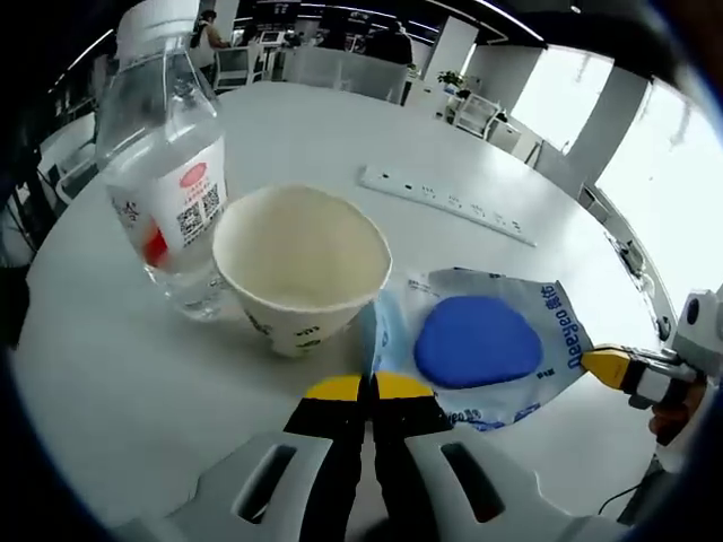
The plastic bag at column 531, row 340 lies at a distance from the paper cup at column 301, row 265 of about 19.4 cm.
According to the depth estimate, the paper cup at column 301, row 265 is 13.4 cm from the camera.
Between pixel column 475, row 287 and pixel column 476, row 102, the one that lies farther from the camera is pixel column 476, row 102.
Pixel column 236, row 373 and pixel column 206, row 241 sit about 8.3 cm from each other.
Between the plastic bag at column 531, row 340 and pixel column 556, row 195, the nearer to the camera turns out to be the plastic bag at column 531, row 340.
